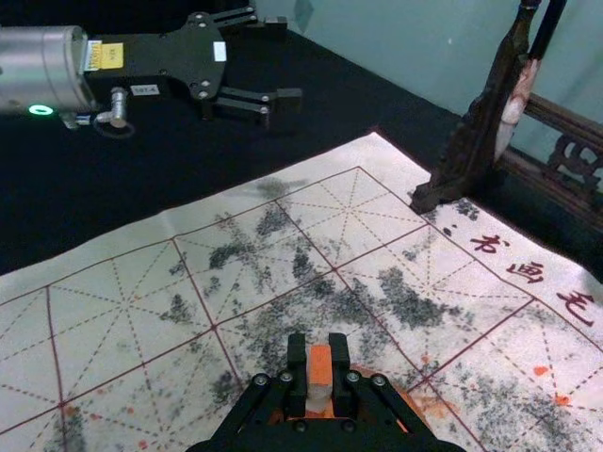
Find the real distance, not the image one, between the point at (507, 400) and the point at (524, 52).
22.0 cm

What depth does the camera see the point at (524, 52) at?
It's 24.4 cm away.

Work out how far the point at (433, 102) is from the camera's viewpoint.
Its depth is about 46.8 cm.

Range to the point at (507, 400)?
Somewhere near 21.0 cm.

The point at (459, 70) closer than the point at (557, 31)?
nope

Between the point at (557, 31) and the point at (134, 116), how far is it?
About 46.5 cm apart.

